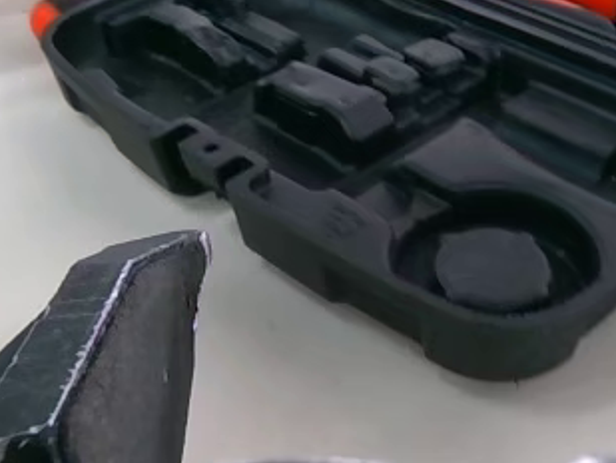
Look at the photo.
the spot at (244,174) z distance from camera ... 23.5 cm.
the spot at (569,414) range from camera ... 19.8 cm.
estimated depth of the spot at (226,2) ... 34.6 cm.
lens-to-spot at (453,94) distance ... 29.1 cm.
